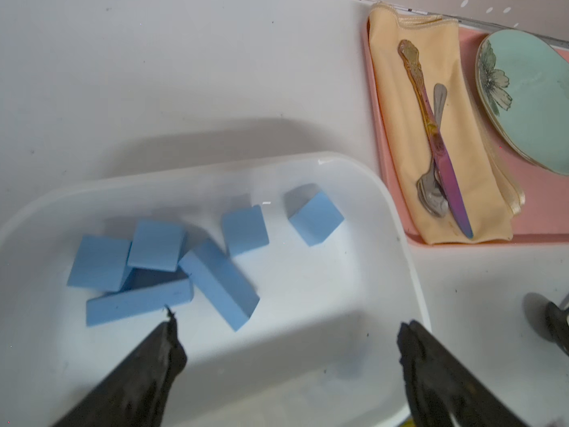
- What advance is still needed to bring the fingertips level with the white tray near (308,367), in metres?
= 0.065
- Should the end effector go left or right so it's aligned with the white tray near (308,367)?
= right
